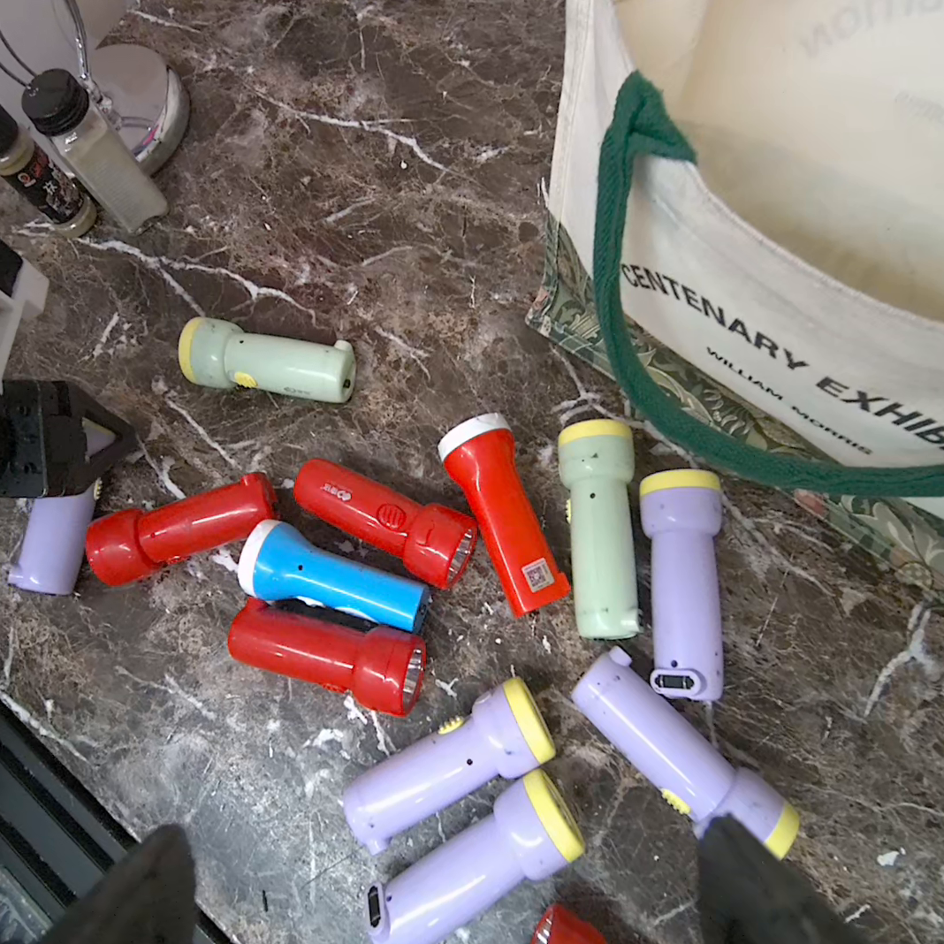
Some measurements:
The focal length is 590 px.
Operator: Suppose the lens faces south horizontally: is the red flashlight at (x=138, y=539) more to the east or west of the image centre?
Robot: East
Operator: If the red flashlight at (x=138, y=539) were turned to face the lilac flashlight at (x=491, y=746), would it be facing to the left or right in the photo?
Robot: Right
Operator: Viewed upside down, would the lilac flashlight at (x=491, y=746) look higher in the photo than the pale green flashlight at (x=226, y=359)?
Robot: Yes
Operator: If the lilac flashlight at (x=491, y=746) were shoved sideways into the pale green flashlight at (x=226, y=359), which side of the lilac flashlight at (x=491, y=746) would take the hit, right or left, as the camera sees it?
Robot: Left
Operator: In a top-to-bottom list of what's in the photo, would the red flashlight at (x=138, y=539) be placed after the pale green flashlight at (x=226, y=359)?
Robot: Yes
